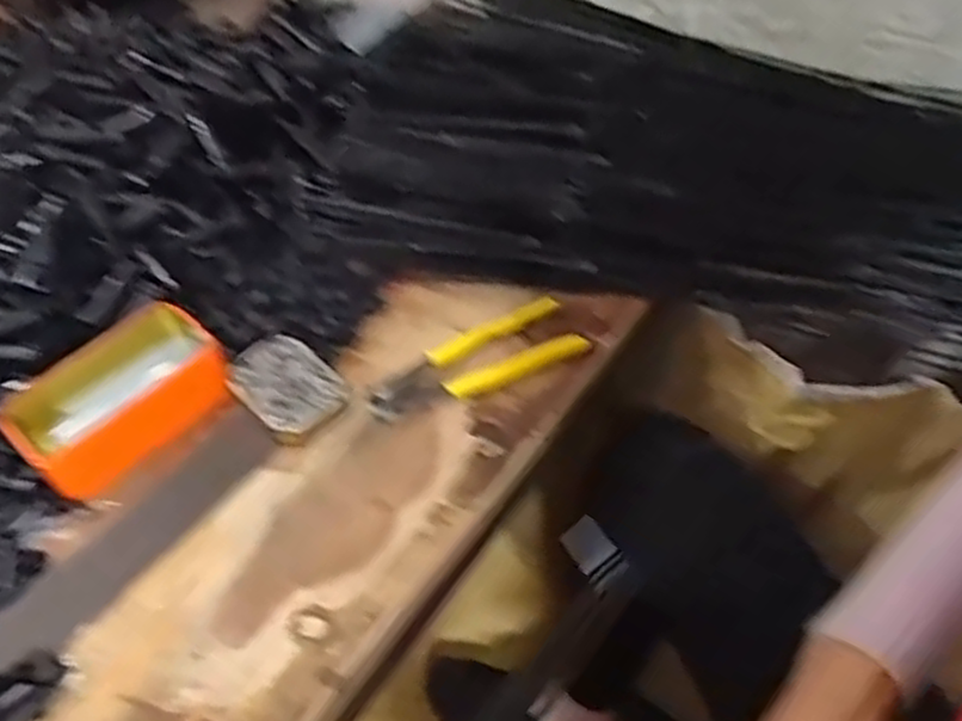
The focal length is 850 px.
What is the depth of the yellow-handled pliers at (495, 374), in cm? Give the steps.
Edges: (375, 415), (578, 333)
Real size parallel to the image plane ~ 16.2 cm
Apparent size = sqrt((578 - 375)**2 + (415 - 333)**2) = 219 px
Distance = focal length * real size / apparent size = 850 * 16.2 / 219 = 62.9 cm
